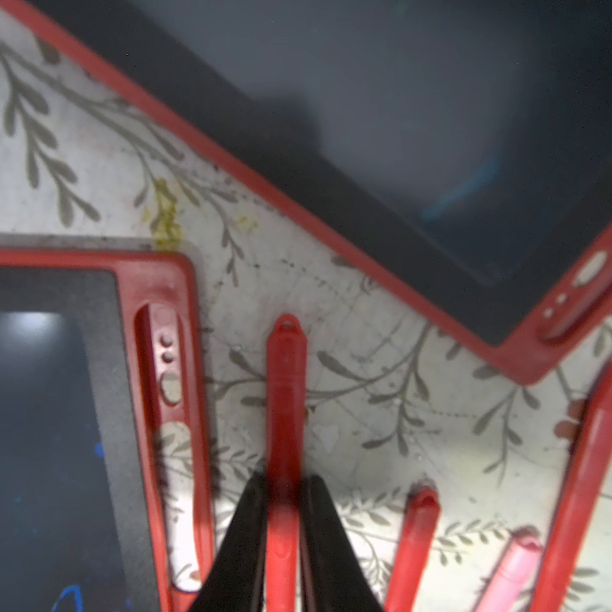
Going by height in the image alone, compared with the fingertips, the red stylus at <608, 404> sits higher.
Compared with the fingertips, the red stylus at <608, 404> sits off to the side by 7.8 centimetres right.
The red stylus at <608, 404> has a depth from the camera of 8.5 centimetres.
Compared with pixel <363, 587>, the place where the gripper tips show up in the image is higher.
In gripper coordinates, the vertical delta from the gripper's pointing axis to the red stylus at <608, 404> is 2.8 centimetres up.
